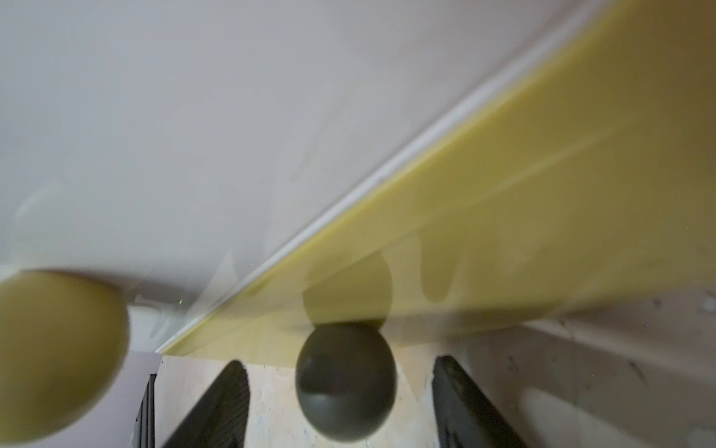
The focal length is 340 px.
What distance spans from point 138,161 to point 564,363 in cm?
10.2

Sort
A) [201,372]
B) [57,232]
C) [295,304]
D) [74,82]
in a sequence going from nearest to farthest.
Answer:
[74,82], [57,232], [295,304], [201,372]

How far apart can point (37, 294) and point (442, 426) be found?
0.323 feet

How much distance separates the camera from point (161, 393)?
0.54 m

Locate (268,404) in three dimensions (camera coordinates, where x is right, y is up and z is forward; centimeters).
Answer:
(-5.7, -10.5, 22.1)

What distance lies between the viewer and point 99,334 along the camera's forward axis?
64 mm

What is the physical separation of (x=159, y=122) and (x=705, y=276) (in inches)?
3.80

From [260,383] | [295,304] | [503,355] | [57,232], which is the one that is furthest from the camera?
[260,383]

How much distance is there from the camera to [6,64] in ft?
0.10

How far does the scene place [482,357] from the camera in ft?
0.36

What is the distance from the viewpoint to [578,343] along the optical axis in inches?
3.51

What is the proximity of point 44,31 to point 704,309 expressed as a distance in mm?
112

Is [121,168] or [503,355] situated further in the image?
[503,355]

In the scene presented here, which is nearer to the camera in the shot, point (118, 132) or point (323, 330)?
point (118, 132)

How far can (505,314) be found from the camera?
0.302 feet

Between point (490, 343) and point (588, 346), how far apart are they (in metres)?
0.03

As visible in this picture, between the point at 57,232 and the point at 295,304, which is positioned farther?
the point at 295,304

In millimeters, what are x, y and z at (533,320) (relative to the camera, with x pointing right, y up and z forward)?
(47, -24, 97)

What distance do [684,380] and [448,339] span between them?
0.06 metres

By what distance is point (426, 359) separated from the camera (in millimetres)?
126

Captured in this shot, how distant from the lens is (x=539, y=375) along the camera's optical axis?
0.312ft

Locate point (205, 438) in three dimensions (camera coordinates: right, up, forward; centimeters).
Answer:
(-3.1, -4.0, 7.1)

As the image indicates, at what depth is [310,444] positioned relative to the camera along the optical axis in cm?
17.3
